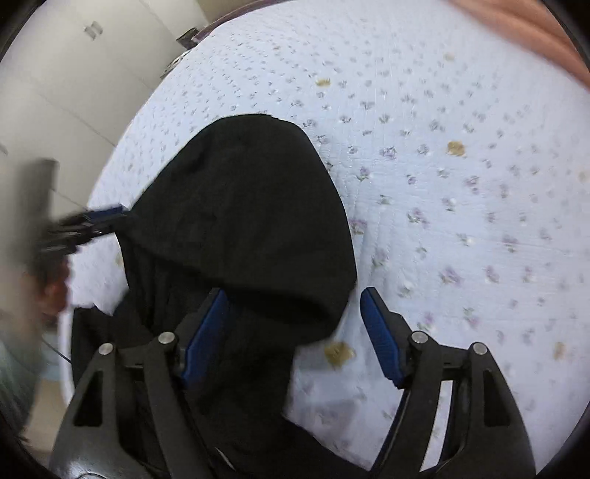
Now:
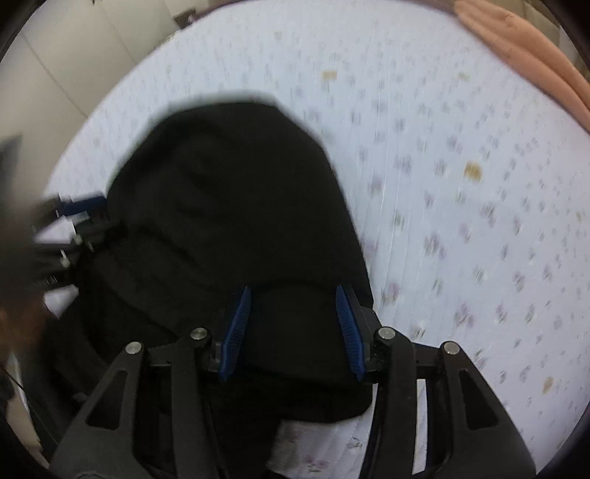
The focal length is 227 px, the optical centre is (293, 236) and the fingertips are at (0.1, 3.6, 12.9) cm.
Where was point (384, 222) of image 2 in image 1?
[372, 204]
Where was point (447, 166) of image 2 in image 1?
[429, 147]
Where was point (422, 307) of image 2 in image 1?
[408, 271]
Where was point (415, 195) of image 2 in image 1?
[400, 177]
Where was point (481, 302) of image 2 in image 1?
[469, 263]
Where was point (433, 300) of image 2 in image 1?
[419, 263]
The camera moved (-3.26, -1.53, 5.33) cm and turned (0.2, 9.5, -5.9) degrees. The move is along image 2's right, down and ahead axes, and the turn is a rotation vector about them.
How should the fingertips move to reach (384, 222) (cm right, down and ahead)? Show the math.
Match in image 1: (372, 204)
Lens distortion: small
Corrected for the turn = (372, 204) rotated by (-0.2, -9.5, 5.9) degrees = (334, 212)
Shift in x = 334 − 384 = -50 px
Pixels from centre = 334 − 293 = 41 px
Depth = (focal length × move right − pixels from centre × move ahead) / shift = (227 × (-3.26) − 41 × 5.33) / (-50) = (-740.02 − 218.53) / (-50) = -958.55 / (-50) = 19.2 cm
Right of the camera ≈ 8.2 cm
Down from the camera ≈ -1.2 cm
Offset = (right, down, depth) − fingertips = (8.2, -1.2, 19.2) − (0.1, 3.6, 12.9) = (8.1, -4.8, 6.3) cm
Between the fingers? no
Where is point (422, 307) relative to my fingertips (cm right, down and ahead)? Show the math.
Match in image 1: (408, 271)
Lens distortion: too large to triangulate
Estimated depth ≈ 15.9 cm
Right of the camera ≈ 10.7 cm
Down from the camera ≈ 5.9 cm
Offset = (right, down, depth) − fingertips = (10.7, 5.9, 15.9) − (0.1, 3.6, 12.9) = (10.6, 2.3, 3.0) cm
Between the fingers? no
